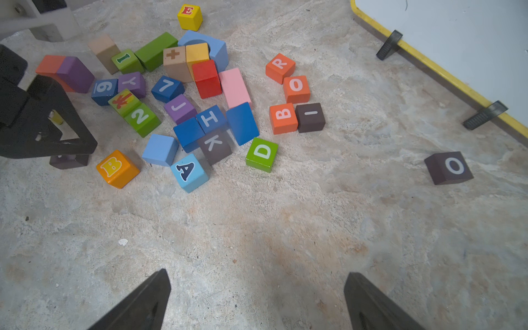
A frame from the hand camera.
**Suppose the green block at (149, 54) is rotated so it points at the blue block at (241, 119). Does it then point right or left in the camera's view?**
Right

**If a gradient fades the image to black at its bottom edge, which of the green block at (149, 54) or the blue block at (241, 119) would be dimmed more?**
The blue block

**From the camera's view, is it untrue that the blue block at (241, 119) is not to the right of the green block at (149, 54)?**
Yes

